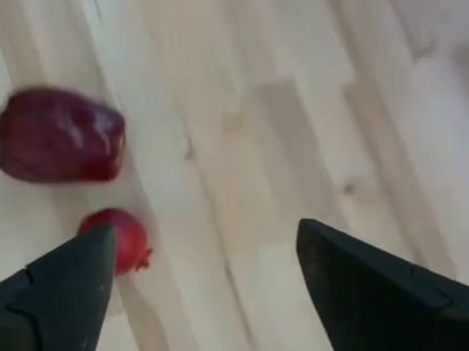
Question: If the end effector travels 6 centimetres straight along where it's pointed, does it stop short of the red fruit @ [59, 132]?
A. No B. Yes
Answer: B.

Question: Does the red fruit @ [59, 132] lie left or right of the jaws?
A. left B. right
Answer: A.

